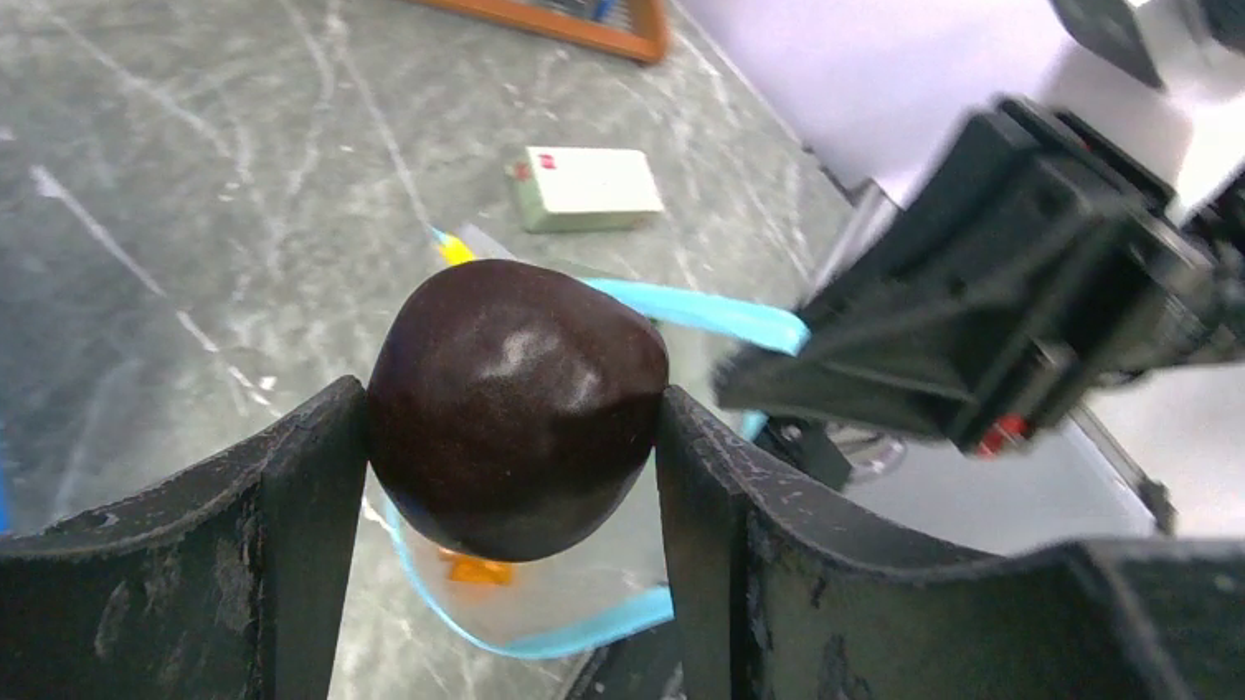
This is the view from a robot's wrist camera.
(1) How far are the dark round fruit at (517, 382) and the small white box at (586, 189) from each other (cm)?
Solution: Roughly 44.0 centimetres.
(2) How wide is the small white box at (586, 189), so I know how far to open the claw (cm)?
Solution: Around 6.4 centimetres, I'd say.
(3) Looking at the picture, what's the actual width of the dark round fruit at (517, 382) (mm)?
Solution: 53 millimetres wide.
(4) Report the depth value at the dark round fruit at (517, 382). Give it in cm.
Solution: Estimated at 12.2 centimetres.
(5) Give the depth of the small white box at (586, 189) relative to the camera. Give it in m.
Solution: About 0.547 metres.
